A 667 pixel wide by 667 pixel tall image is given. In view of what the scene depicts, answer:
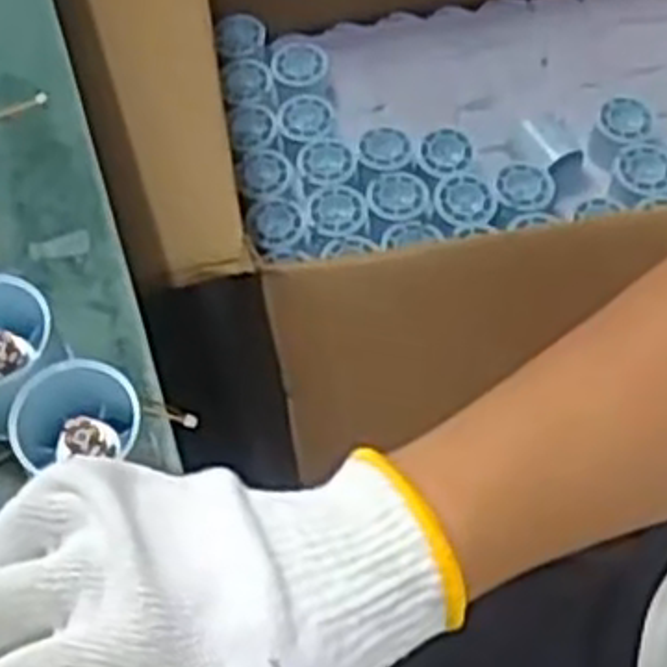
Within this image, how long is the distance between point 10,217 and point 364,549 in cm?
26.5

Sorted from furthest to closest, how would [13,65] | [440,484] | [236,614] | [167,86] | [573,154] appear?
[573,154] → [167,86] → [13,65] → [440,484] → [236,614]

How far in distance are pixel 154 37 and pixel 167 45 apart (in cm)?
1.4

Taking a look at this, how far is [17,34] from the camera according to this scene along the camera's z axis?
63.9cm

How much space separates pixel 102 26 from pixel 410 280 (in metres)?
0.41

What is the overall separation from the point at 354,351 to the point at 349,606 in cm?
50.9

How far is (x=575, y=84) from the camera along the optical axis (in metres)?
1.33

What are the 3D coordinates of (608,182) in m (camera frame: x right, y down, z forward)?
(0.262, -0.146, 1.217)

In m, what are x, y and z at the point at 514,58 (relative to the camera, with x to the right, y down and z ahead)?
(0.193, -0.295, 1.338)

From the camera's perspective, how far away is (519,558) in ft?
1.46

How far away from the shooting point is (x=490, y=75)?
4.371 feet

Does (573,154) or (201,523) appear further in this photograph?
(573,154)

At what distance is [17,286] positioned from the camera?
1.689ft

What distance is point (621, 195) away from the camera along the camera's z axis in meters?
1.17

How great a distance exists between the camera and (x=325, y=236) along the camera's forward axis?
116.5cm

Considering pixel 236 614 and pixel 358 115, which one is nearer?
pixel 236 614

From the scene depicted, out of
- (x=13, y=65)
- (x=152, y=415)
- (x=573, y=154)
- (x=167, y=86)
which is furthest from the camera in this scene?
(x=573, y=154)

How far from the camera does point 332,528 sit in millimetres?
425

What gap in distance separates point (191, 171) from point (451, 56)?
1.462ft

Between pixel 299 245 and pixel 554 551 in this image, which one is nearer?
pixel 554 551

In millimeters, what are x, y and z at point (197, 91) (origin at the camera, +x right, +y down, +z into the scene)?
(-118, -210, 1061)

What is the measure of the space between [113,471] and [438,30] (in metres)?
1.01

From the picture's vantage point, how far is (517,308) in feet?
2.98
